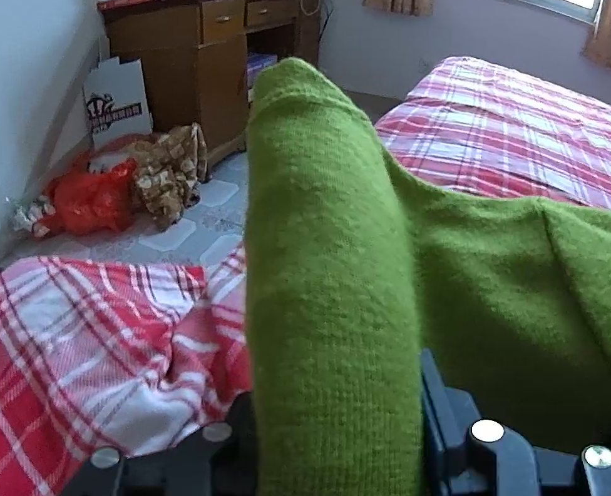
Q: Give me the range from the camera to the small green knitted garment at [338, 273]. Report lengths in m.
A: About 0.105 m from the camera.
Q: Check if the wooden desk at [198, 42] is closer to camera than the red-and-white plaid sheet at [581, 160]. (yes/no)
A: no
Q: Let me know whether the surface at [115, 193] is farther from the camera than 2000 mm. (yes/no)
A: no
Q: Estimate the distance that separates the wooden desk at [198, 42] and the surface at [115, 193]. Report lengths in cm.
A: Around 62.9 cm, point to point.
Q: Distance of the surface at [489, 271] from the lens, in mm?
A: Estimated at 146 mm.
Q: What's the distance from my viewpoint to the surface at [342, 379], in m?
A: Depth: 0.085 m.
